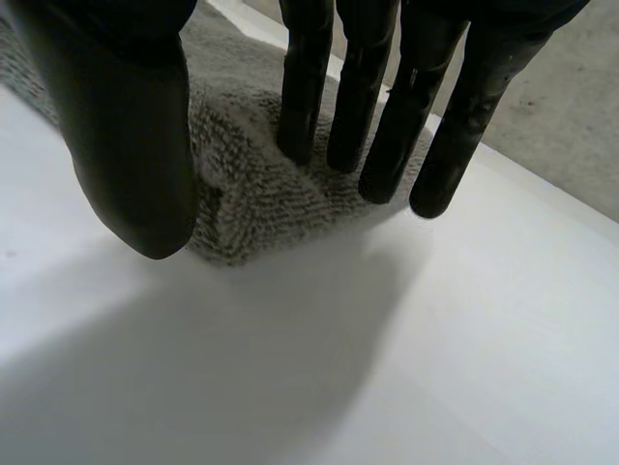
Question: Is the separation between pixel 550,356 and the camera under 30 cm?
Answer: yes

Question: Can you tell how far pixel 607,118 is from the camera? (in centimetres)
Answer: 45.6

Question: What's the spatial distance between pixel 607,118 and pixel 550,356? (in centimetres)
Answer: 37.4

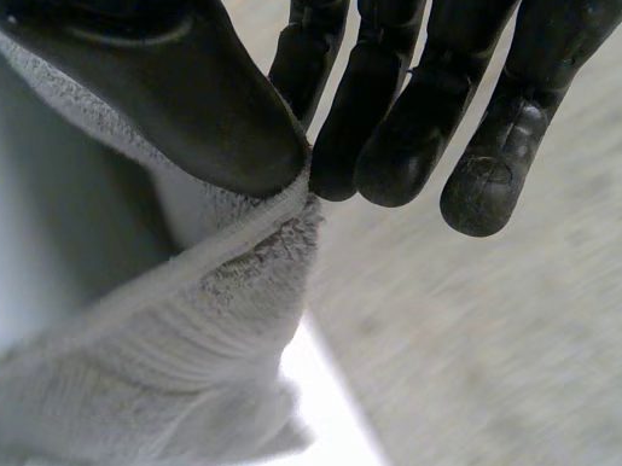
Question: Is the separation between pixel 598,409 and the camera under 30 cm?
Answer: no

Question: Can you tell how far pixel 457,384 is from the camera? (in centimetres)
Answer: 57.4

Question: What's the spatial distance between pixel 406,421 and pixel 557,295? (in centimetres)
Answer: 24.1

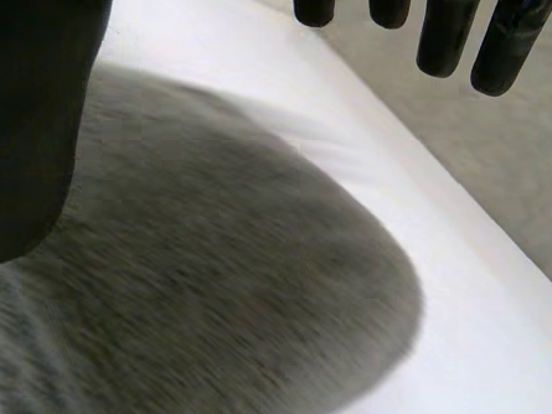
Question: Is the separation between pixel 469,309 and the camera under 20 cm?
Answer: no

Question: Can you tell how far pixel 485,295 is from the camera? (in centimetres)
Answer: 45.1

Question: What's the spatial distance between pixel 406,405 and pixel 392,67? (in centimetres)
Answer: 64.1

